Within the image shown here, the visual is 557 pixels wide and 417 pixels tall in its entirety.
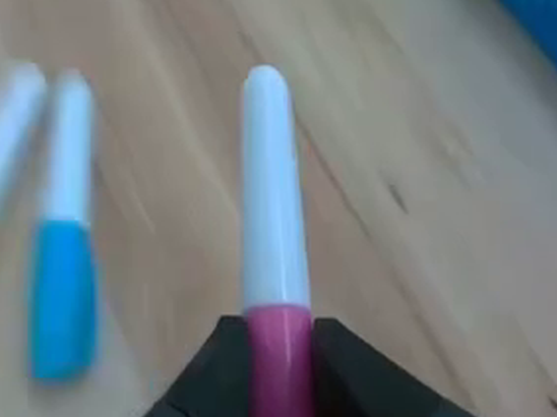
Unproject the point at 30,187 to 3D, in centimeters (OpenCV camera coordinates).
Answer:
(-6.7, -0.6, 16.6)

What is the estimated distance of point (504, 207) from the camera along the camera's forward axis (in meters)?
0.21

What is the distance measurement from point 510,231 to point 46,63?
0.501 ft

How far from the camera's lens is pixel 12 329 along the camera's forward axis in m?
0.14

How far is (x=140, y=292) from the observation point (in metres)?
0.16

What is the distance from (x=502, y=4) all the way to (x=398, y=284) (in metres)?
0.15

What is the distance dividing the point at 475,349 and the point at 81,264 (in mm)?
109

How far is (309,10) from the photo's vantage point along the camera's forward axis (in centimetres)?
23.7

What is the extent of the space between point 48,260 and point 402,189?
110mm

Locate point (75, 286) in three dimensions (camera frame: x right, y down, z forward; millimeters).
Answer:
(-47, 18, 145)

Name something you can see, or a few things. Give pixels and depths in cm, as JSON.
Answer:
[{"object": "pink marker", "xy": [268, 248], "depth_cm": 11.2}]

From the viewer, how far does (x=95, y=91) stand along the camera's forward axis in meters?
0.19

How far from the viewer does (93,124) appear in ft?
0.59

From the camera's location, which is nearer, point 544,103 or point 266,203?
point 266,203

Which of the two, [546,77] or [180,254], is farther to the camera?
[546,77]

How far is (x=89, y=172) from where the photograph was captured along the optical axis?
167mm

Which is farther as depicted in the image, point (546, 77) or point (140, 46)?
point (546, 77)

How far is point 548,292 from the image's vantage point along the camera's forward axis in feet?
0.65
